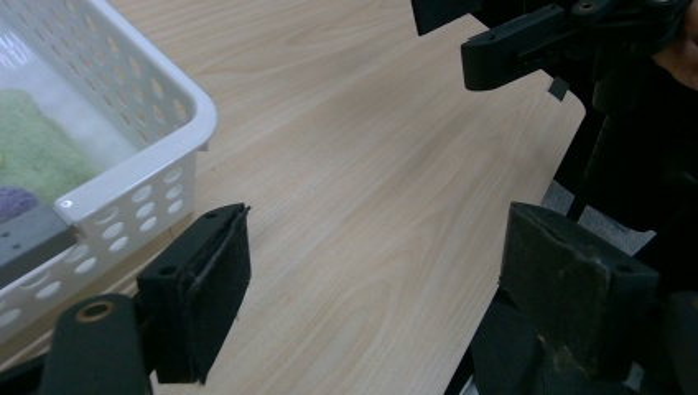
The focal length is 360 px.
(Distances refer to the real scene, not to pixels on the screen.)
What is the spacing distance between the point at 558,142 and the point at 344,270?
0.285 m

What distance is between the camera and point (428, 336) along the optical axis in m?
0.213

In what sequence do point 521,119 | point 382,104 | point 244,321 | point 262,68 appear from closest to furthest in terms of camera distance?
point 244,321 < point 262,68 < point 382,104 < point 521,119

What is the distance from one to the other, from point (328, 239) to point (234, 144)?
0.090 metres

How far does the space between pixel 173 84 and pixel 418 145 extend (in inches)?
7.87

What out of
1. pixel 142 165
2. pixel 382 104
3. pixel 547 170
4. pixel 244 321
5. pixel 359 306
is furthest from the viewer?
pixel 547 170

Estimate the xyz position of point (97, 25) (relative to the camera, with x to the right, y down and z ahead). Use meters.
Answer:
(-0.112, -0.077, 0.157)

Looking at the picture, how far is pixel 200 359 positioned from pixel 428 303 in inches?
7.21

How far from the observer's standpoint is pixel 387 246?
0.775 ft

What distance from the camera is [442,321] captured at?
221 mm

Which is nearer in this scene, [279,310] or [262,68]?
[279,310]

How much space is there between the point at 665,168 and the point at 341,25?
12.63 inches

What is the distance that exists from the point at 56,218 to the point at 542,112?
1.387 ft

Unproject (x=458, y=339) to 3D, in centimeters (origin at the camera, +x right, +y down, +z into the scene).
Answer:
(6.7, 8.7, 21.9)

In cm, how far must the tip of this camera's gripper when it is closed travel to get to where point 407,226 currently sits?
14.1

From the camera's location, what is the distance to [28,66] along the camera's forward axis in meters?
0.217

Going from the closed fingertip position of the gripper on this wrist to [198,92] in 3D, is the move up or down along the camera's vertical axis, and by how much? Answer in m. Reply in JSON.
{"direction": "up", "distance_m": 0.050}

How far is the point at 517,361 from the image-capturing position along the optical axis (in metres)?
0.306

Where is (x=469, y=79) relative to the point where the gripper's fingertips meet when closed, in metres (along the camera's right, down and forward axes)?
(0.044, -0.060, 0.044)

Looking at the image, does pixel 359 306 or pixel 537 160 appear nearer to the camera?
pixel 359 306

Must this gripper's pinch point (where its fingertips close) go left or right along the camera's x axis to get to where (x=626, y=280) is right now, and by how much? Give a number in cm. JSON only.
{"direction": "right", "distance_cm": 3.7}

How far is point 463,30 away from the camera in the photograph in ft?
1.412

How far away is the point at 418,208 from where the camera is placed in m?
0.262

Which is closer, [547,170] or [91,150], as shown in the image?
[91,150]

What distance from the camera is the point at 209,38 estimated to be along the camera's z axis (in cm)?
28.1

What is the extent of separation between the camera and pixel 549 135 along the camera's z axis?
1.207ft

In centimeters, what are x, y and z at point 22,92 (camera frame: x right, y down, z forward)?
(-15.0, -4.8, 16.3)
